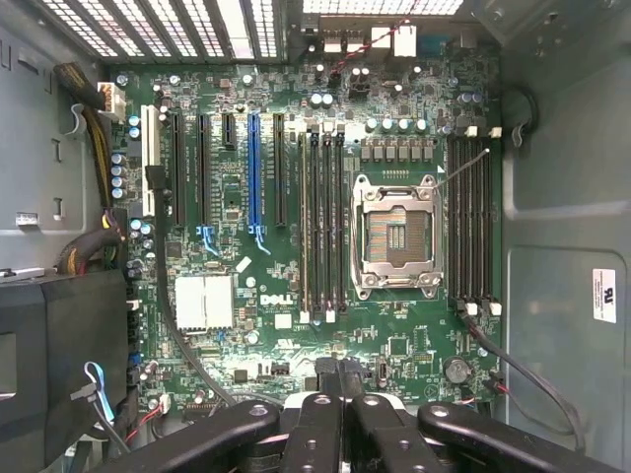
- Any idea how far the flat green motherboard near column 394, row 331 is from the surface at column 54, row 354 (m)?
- 0.241m
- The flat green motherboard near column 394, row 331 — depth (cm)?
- 32.8cm
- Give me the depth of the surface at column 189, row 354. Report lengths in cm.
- 31.0cm
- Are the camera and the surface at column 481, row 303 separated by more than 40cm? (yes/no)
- No
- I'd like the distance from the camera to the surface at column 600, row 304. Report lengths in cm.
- 22.7cm
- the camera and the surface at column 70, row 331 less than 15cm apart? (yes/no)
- No
